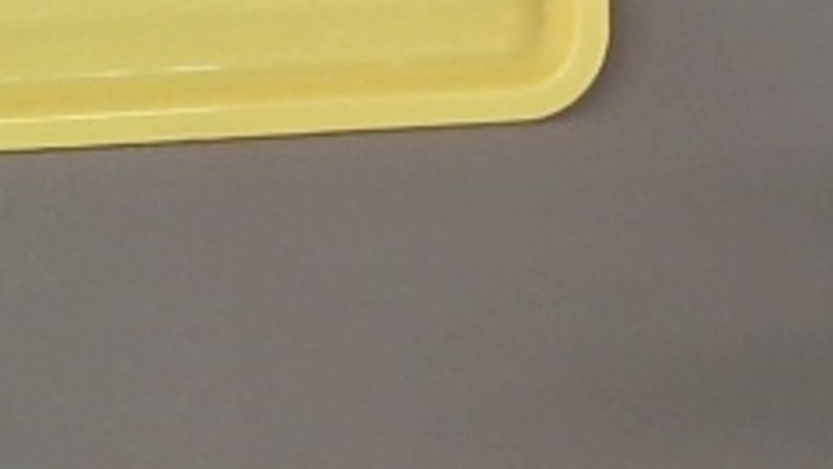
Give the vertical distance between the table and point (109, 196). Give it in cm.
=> 0.0
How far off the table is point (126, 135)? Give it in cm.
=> 2.6
